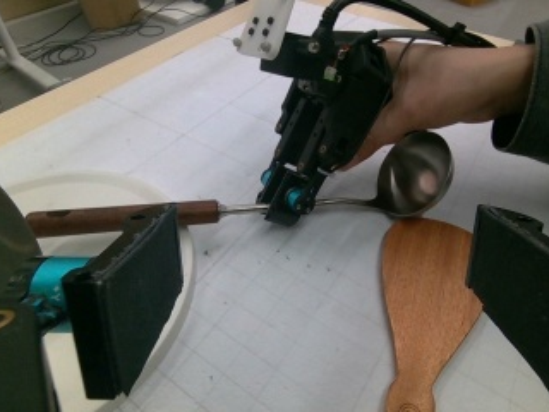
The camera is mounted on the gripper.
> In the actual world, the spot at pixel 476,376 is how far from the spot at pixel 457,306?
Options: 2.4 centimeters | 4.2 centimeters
4.2 centimeters
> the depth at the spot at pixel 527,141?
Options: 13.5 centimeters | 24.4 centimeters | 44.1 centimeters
24.4 centimeters
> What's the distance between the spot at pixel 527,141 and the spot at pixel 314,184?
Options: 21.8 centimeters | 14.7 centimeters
14.7 centimeters
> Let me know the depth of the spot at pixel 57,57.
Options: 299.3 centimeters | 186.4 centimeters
186.4 centimeters
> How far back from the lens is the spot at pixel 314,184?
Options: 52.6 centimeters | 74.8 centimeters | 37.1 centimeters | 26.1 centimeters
26.1 centimeters
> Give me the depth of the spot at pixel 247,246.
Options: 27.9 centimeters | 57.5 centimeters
27.9 centimeters
